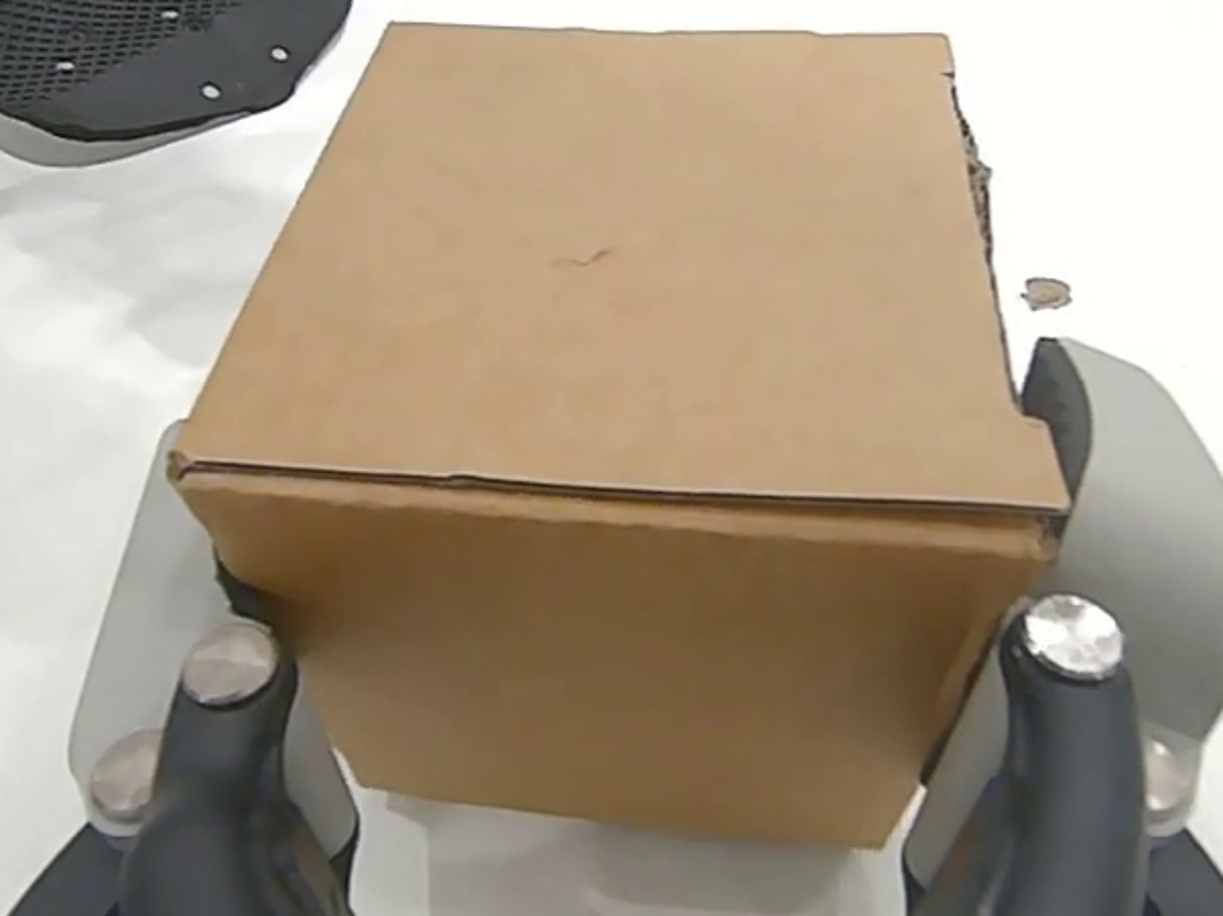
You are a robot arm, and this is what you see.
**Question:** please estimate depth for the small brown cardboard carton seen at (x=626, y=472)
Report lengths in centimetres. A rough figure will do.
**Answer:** Maybe 9 cm.

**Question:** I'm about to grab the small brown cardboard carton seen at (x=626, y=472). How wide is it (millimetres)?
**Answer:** Just about 80 mm.

